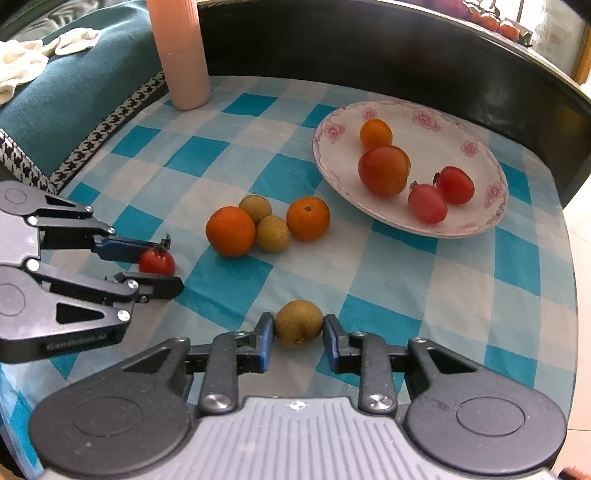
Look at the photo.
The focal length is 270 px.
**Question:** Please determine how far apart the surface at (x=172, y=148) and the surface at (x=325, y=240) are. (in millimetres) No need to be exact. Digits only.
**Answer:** 212

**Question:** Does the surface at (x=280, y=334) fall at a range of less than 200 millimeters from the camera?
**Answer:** yes

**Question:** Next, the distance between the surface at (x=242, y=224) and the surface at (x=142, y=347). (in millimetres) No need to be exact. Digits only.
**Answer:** 115

